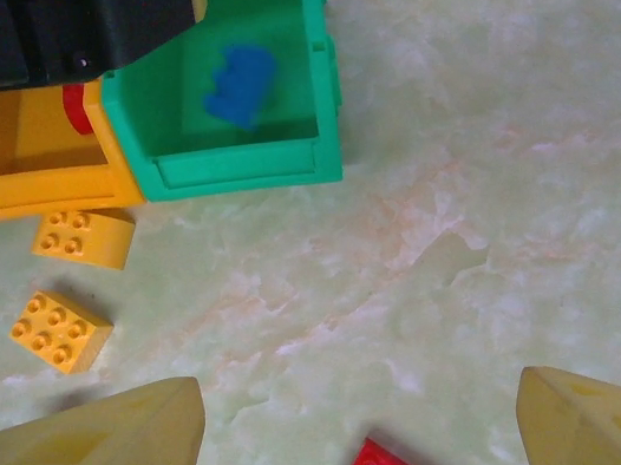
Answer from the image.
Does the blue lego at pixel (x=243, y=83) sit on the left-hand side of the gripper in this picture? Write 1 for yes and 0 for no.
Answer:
1
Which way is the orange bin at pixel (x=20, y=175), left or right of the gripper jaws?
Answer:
Left
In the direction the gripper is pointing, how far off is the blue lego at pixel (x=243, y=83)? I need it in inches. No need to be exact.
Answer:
9 in
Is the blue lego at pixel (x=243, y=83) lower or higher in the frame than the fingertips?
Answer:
Higher
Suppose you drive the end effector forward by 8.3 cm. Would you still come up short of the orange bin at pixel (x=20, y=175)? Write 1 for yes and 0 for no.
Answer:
1
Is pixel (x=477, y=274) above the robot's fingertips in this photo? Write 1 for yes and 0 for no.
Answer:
1
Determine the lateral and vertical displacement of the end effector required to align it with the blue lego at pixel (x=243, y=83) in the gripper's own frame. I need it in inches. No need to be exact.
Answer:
Left: 3 in; up: 1 in
